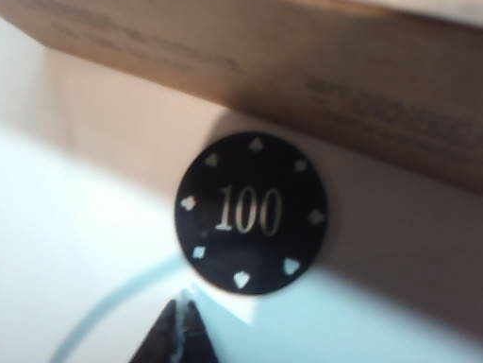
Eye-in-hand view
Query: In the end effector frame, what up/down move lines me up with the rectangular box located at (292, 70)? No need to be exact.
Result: Up by 59 millimeters.
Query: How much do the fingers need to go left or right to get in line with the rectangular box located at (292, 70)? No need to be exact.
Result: Right by 19 millimeters.
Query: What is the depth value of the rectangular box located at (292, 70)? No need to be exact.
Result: 59 millimeters.
